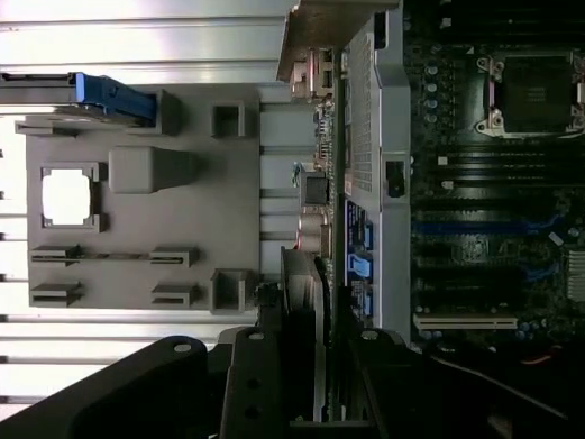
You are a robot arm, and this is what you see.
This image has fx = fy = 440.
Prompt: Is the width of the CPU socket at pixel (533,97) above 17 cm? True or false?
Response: False.

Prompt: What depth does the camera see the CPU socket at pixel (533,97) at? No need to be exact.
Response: ~15 in.

